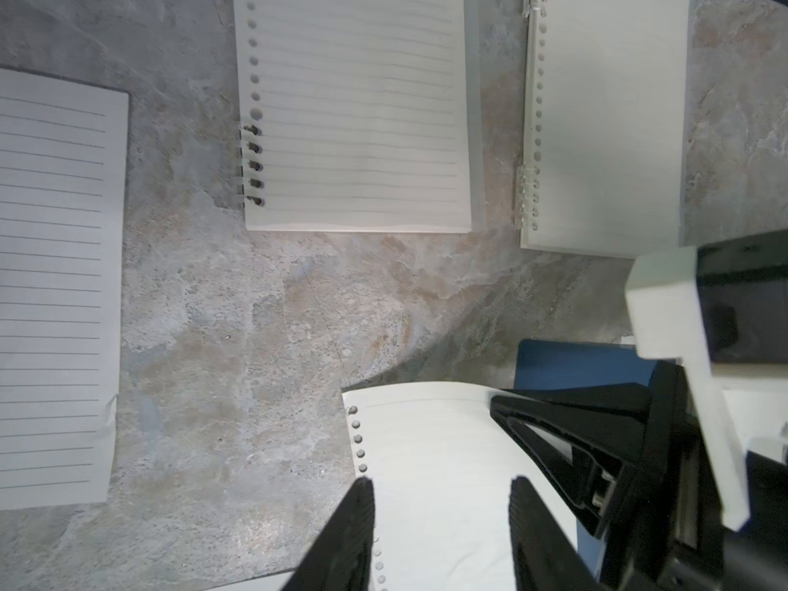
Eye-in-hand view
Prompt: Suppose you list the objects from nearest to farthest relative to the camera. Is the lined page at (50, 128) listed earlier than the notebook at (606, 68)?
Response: yes

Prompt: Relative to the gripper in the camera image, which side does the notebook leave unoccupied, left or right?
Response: left

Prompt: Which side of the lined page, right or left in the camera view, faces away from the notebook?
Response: left

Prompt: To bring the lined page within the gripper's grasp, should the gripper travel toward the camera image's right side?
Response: no

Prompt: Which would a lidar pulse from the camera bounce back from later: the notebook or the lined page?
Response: the notebook

